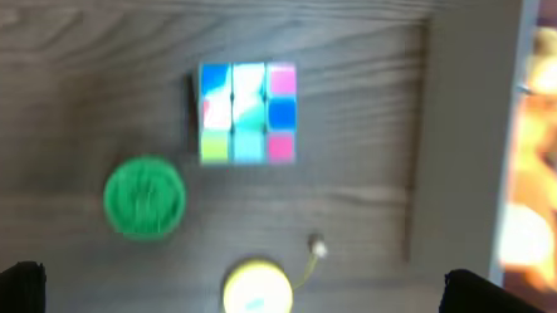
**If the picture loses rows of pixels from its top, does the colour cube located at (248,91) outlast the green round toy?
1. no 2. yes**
1

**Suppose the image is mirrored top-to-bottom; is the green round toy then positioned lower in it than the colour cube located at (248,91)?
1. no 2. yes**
1

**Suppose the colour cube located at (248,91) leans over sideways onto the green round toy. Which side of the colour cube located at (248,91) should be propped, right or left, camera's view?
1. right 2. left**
2

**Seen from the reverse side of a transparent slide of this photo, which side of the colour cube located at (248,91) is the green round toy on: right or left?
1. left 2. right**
2

